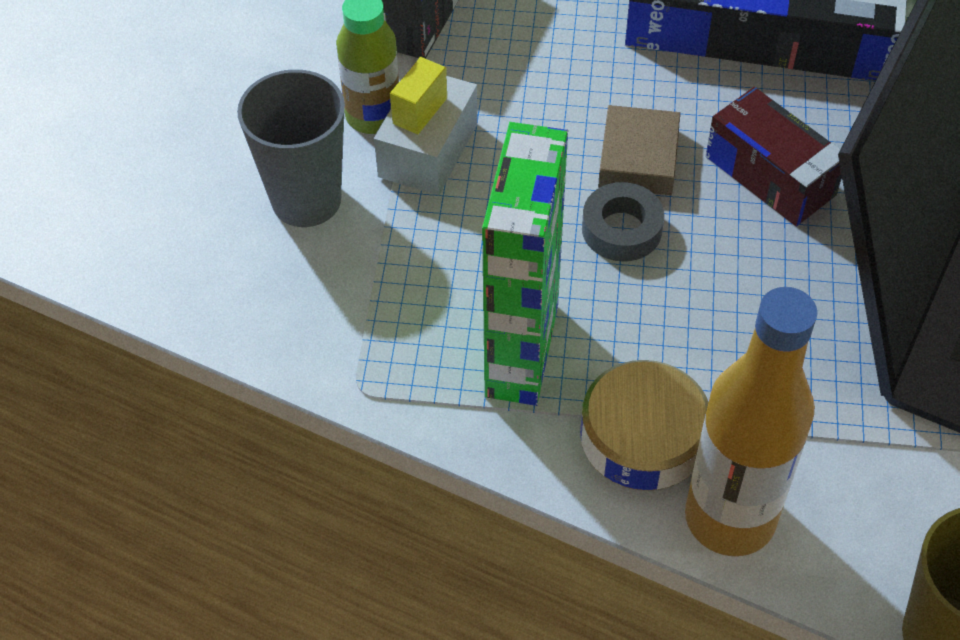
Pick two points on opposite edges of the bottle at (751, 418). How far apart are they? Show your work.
Real size ≈ 5.9 cm
Endpoints: (707, 408), (808, 433)
Size in the image = √((808 − 707)² + (433 − 408)²) = 104 px
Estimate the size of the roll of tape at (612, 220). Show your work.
Real size ≈ 5.8 cm
Endpoints: (582, 218), (662, 225)
Size in the image = √((662 − 582)² + (225 − 218)²) = 80 px
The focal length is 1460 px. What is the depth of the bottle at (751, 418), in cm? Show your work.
Distance = focal length × real size / size in the image = 1460 × 5.9 / 104 = 82.8 cm
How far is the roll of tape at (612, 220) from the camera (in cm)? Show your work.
Distance = focal length × real size / size in the image = 1460 × 5.8 / 80 = 105.8 cm
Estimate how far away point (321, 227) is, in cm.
109.8
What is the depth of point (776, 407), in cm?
80.9
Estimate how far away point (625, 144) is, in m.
1.110
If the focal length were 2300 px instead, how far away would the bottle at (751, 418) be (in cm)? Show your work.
Distance = focal length × real size / size in the image = 2300 × 5.9 / 104 = 130.5 cm
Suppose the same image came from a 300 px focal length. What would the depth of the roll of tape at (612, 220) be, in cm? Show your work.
Distance = focal length × real size / size in the image = 300 × 5.8 / 80 = 21.8 cm
